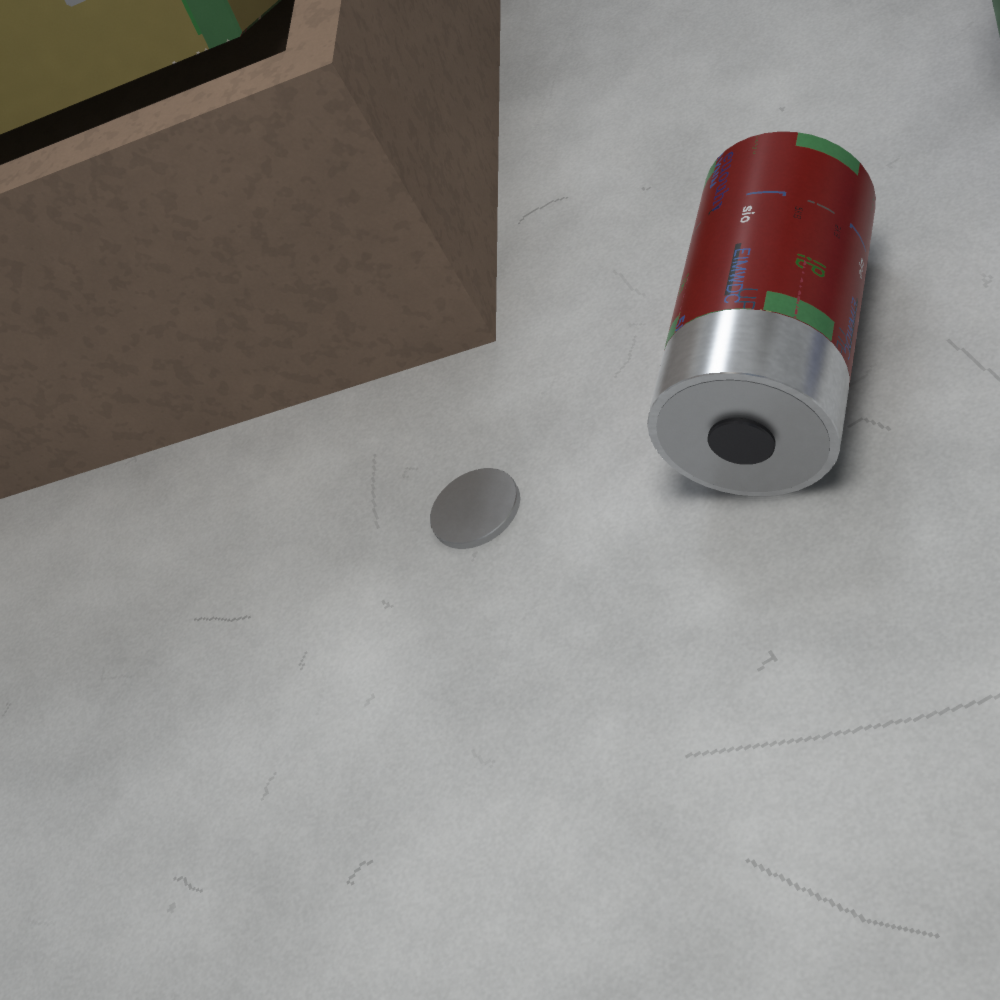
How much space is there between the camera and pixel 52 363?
33.5 cm

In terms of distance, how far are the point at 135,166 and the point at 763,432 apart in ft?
0.44

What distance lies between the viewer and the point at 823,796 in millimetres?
229

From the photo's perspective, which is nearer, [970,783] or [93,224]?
[970,783]

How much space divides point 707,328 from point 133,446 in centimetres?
15.8

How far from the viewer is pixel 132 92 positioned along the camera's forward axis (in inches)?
18.73

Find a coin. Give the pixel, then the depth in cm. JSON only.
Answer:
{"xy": [475, 508], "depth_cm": 29.6}

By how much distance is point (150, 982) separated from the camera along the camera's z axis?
10.19 inches

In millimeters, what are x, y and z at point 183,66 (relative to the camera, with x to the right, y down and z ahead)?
(-99, -136, 472)

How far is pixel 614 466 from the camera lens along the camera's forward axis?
0.29 meters

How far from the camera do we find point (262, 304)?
1.056ft

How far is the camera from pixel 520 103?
385 millimetres

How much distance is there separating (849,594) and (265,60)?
0.488ft

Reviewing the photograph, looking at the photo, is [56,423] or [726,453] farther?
[56,423]

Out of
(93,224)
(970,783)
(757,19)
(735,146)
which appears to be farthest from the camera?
(757,19)

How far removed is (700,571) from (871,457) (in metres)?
0.04

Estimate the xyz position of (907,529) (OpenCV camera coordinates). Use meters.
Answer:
(0.068, 0.005, 0.253)

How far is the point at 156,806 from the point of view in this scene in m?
0.28
